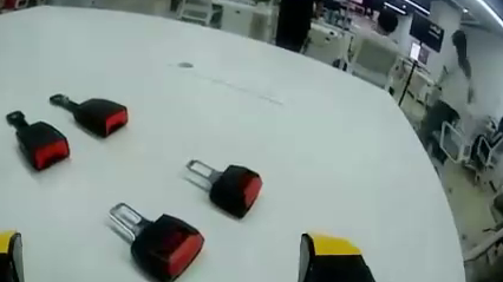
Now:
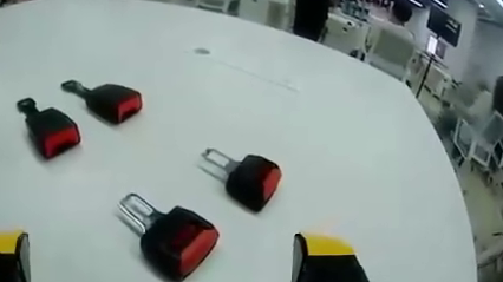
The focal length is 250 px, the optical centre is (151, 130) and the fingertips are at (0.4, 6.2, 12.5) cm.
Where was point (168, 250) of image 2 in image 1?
[157, 254]
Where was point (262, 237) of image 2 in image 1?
[246, 241]
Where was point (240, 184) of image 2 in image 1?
[223, 193]
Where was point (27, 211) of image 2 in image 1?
[20, 220]
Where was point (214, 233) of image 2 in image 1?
[199, 238]
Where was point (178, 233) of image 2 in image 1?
[166, 239]
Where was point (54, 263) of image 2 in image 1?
[48, 272]
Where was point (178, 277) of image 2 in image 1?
[167, 280]
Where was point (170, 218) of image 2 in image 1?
[158, 226]
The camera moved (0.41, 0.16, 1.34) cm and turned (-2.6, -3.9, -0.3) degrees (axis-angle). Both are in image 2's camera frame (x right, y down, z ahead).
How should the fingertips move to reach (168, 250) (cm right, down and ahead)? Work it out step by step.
Same point in image 1: (157, 254)
Lens distortion: too large to triangulate
Depth by eye ~ 16.9 cm
Right of the camera ~ 1.3 cm
Down from the camera ~ 8.9 cm
From the fingertips = (right, down, depth) - fingertips = (1.3, 8.9, 16.9) - (0.4, 6.2, 12.5) = (0.9, 2.7, 4.4) cm
Would the fingertips close on that exact spot? no
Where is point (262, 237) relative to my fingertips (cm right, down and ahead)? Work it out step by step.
Same point in image 1: (246, 241)
Lens distortion: too large to triangulate
Depth by eye ~ 20.8 cm
Right of the camera ~ 10.7 cm
Down from the camera ~ 10.4 cm
From the fingertips = (right, down, depth) - fingertips = (10.7, 10.4, 20.8) - (0.4, 6.2, 12.5) = (10.3, 4.2, 8.3) cm
Would the fingertips close on that exact spot? no
